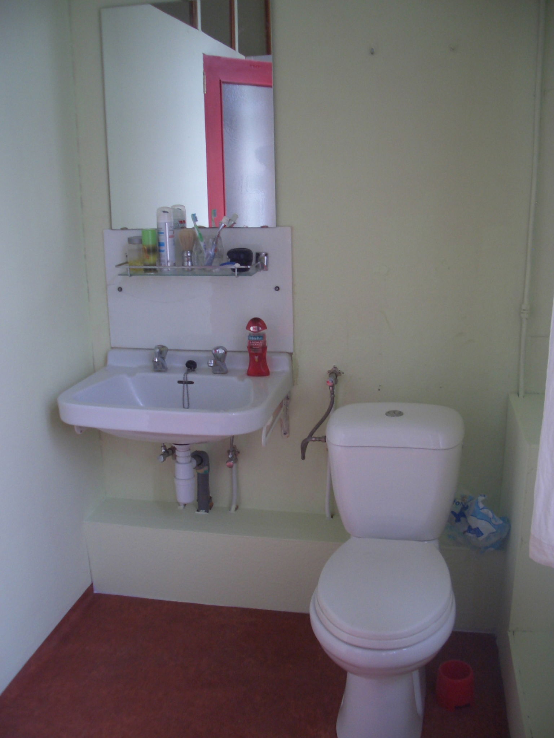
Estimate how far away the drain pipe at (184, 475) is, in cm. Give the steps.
Edge pixels: (180, 444), (182, 507)
Actual span ≈ 21.0 cm
Span in pixels = √((182 − 180)² + (507 − 444)²) = 63 px
Focal length ≈ 750 px
Distance = focal length × actual span ÷ span in pixels = 750 × 21.0 ÷ 63 = 250.0 cm
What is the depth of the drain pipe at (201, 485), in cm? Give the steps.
Edge pixels: (199, 450), (206, 513)
Actual span ≈ 22.4 cm
Span in pixels = √((206 − 199)² + (513 − 450)²) = 63 px
Distance = focal length × actual span ÷ span in pixels = 750 × 22.4 ÷ 63 = 266.7 cm
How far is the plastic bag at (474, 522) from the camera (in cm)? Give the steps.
Edge pixels: (446, 526), (509, 525)
Actual span ≈ 20.5 cm
Span in pixels = √((509 − 446)² + (526 − 525)²) = 63 px
Distance = focal length × actual span ÷ span in pixels = 750 × 20.5 ÷ 63 = 244.0 cm
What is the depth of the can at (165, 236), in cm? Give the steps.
Edge pixels: (164, 206), (168, 267)
Actual span ≈ 20.0 cm
Span in pixels = √((168 − 164)² + (267 − 206)²) = 61 px
Distance = focal length × actual span ÷ span in pixels = 750 × 20.0 ÷ 61 = 245.9 cm
